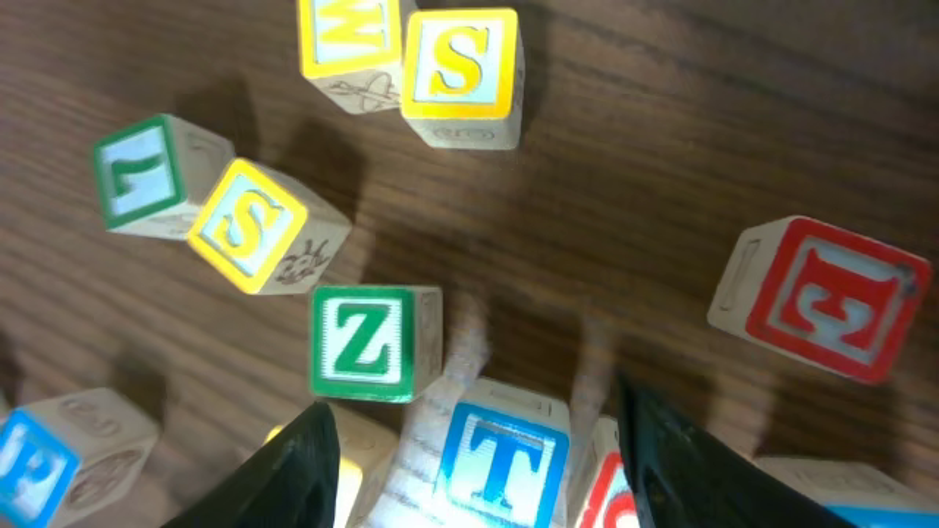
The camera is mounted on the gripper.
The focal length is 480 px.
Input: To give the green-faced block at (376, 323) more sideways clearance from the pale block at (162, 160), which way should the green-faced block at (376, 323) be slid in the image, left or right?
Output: Right.
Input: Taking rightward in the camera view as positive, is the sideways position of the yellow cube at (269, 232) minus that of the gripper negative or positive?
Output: Negative.
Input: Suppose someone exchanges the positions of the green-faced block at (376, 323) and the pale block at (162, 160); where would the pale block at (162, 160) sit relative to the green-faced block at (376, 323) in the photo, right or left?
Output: Right.
